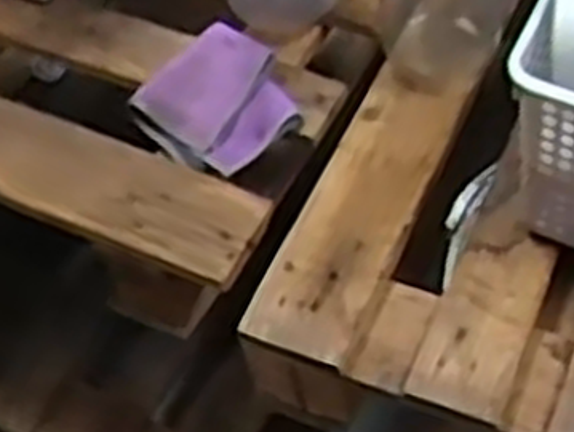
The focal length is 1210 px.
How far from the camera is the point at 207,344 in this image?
1.62m

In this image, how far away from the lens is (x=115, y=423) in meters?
1.57

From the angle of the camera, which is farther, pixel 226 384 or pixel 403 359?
pixel 226 384

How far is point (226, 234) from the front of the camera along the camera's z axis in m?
1.07

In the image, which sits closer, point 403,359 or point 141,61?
point 403,359

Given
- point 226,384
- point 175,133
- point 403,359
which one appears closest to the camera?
point 403,359

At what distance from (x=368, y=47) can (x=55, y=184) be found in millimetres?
348

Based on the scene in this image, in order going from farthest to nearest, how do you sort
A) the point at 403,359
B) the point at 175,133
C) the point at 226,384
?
the point at 226,384, the point at 175,133, the point at 403,359

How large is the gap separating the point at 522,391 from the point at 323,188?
0.26m

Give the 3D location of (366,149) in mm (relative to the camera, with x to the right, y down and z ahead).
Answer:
(73, -60, 1094)

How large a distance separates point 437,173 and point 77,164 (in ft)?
1.08

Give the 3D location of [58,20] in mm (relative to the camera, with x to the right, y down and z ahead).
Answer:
(-235, -202, 1249)

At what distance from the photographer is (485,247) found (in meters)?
1.04

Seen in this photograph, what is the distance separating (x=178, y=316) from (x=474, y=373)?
319 millimetres

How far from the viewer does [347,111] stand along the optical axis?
1.15 m

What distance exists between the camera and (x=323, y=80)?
115.5 cm

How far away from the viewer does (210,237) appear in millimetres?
1077

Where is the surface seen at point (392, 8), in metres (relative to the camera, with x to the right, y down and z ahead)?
(0.106, -0.209, 1.208)

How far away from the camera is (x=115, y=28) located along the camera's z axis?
123.4 cm

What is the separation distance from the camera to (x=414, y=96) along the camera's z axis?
1113mm

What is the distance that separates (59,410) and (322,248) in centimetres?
64.8

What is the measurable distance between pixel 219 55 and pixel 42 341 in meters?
0.64
